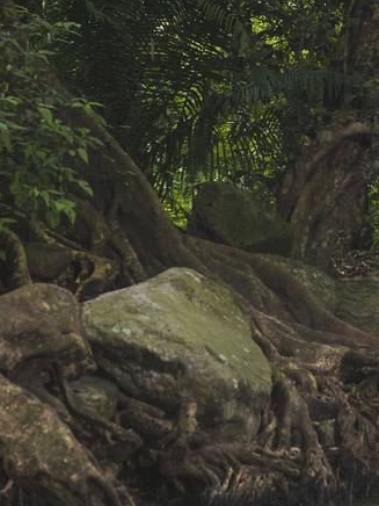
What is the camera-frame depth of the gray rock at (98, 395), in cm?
828.9
